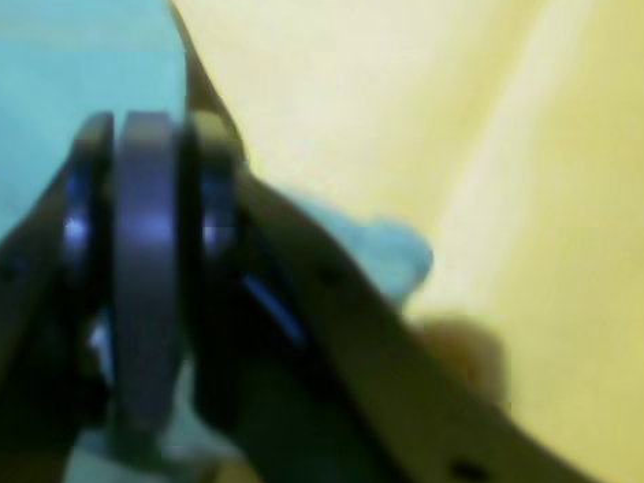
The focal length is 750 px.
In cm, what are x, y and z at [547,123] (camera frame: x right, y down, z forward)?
(5.4, -2.9, 19.8)

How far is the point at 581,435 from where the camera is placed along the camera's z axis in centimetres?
19.8

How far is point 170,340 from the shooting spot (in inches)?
3.72

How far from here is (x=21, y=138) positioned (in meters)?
0.16

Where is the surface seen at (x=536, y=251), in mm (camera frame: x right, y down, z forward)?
(50, 2, 197)

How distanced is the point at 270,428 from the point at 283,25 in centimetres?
12.1

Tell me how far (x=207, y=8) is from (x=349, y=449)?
13.8cm

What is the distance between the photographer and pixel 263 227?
92 mm

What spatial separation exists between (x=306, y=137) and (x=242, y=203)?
93mm

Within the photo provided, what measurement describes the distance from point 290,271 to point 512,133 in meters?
0.12

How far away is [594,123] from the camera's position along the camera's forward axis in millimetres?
201

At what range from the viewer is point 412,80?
0.19 m

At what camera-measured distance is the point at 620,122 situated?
202 millimetres

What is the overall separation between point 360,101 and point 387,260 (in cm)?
3.9

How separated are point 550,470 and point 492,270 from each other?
0.437ft

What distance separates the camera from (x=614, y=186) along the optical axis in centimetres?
20.1

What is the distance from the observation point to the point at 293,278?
84 millimetres

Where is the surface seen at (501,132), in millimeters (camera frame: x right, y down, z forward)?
(42, -27, 196)
